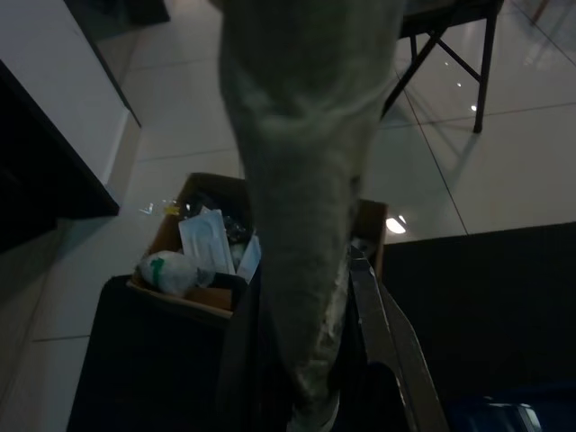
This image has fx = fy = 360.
(1) Find the distance between the pale brush at (306,180) and the camera.
Solution: Around 0.056m.
(2) Would the spot at pixel (139,173) be farther from the viewpoint than the spot at pixel (505,204)?
Solution: Yep.
(3) Distance of the spot at pixel (325,398) from camera < 0.05m?
Solution: Nope.
(4) What's the distance from my viewpoint to the spot at pixel (207,272)?
Solution: Around 0.645m.
(5) What's the front-to-back distance from the spot at pixel (221,274) to the spot at pixel (445,204), relative to the camera?
Solution: Around 0.226m.
(6) The pale brush at (306,180) from the spot at pixel (505,204), distance?
Solution: Around 0.958m.
